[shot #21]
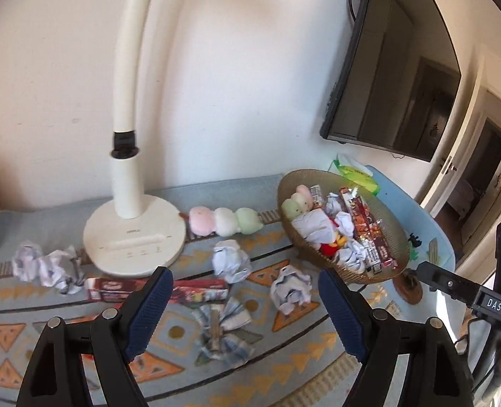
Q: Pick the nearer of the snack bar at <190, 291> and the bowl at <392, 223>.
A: It looks like the snack bar is nearer.
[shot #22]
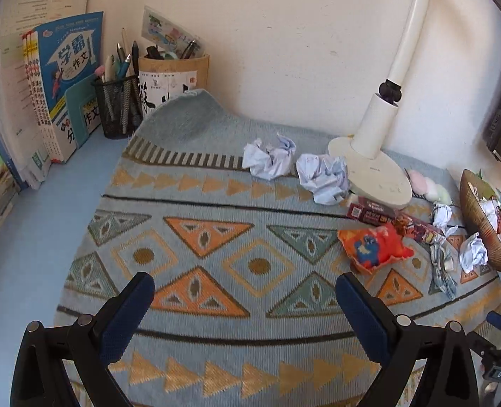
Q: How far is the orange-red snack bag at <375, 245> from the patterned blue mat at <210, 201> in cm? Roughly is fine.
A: Straight line: 17 cm.
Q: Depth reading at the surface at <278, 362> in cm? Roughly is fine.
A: It's roughly 12 cm from the lens.
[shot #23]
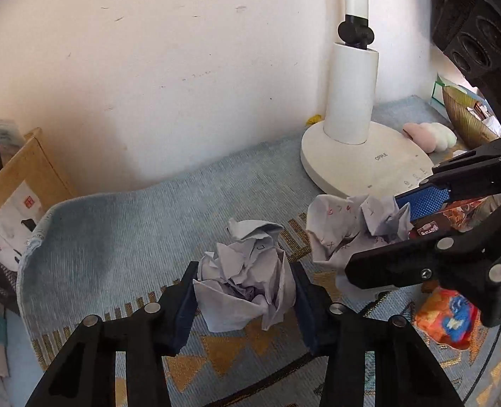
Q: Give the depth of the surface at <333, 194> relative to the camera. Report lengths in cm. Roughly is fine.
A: Approximately 16 cm.
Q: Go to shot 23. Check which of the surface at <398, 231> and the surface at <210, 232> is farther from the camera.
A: The surface at <210, 232> is the farther one.
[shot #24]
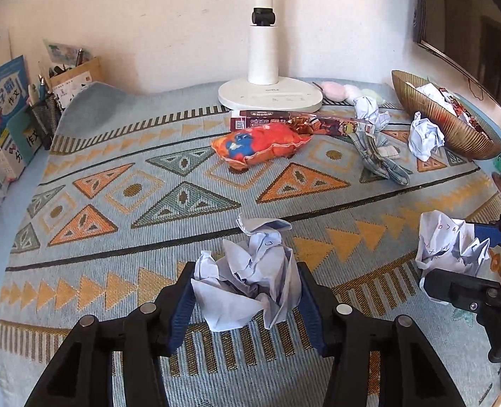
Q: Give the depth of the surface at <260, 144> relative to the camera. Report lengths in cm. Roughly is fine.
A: Approximately 18 cm.
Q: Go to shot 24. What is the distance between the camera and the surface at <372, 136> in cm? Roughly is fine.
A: Looks like 21 cm.
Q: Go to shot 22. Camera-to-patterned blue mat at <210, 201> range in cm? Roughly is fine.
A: Roughly 22 cm.
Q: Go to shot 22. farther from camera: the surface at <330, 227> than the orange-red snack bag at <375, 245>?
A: Yep
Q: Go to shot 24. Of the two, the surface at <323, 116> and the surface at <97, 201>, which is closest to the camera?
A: The surface at <97, 201> is closer to the camera.
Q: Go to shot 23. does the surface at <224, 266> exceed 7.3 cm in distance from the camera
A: Yep
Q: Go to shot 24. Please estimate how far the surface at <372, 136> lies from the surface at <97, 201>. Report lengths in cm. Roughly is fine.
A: ~30 cm
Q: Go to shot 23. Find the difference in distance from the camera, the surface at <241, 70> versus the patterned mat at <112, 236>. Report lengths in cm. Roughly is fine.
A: The surface at <241, 70> is 3 cm farther back.
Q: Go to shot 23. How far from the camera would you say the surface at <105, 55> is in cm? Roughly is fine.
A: 11 cm or so.
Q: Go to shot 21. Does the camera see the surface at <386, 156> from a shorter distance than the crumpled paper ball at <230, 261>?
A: Nope
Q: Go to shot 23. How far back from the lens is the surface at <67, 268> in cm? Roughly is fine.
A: It's 10 cm away.
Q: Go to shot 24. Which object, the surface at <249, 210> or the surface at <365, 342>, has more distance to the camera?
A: It would be the surface at <249, 210>.
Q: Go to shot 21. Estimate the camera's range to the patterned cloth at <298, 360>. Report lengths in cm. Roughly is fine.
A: It's roughly 20 cm from the lens.
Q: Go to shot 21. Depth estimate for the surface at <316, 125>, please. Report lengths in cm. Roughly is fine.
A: It's roughly 47 cm from the lens.
